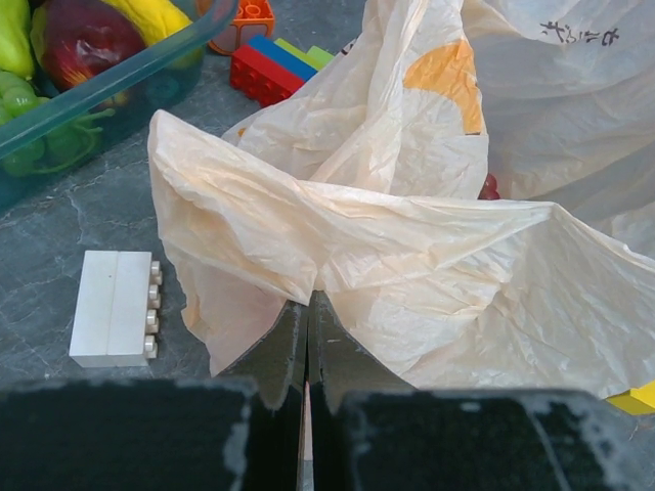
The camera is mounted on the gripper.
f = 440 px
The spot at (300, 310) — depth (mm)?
125 mm
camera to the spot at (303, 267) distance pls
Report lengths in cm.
13.7 cm
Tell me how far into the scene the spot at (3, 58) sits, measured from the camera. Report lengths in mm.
300 mm
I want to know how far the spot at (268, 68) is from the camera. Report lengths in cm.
36.5 cm
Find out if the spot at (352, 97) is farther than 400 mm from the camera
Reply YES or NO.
NO
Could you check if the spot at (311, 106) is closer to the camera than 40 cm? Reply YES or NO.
YES
